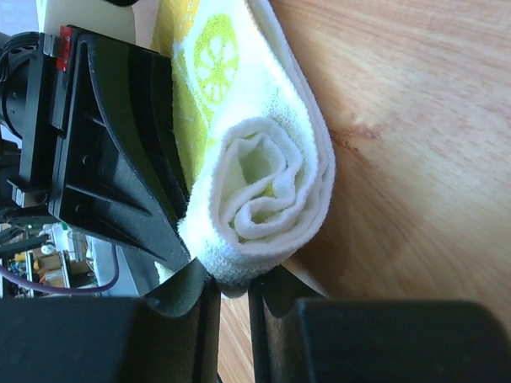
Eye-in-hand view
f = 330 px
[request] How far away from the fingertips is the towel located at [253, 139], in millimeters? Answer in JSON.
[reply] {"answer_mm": 59}
